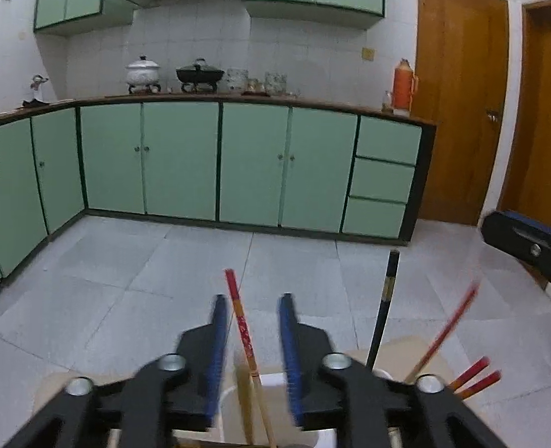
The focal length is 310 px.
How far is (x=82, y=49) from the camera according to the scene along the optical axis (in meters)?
1.844

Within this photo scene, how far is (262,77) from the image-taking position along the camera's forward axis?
5.632 ft

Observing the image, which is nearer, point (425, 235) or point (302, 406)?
point (302, 406)

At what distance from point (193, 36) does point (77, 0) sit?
2.931 feet

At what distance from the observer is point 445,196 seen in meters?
2.266

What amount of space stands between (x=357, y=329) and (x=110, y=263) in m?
1.214

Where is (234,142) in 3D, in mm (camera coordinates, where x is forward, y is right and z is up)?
(1635, -219, 443)

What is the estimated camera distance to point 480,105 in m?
1.925

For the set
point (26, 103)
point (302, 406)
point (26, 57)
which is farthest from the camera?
point (26, 57)

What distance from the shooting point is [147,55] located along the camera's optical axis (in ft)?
6.219

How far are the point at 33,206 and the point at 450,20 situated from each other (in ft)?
9.867

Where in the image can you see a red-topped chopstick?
(239, 319)

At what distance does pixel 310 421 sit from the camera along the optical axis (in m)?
0.067

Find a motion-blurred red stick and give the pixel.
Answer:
(446, 331)

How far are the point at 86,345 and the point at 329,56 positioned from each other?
214.9 centimetres

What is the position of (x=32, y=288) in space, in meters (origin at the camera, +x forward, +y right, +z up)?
(1.100, -1.138, -0.310)

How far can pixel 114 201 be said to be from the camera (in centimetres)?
181.6

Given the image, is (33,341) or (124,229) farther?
(124,229)

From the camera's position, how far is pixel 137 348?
0.959 meters
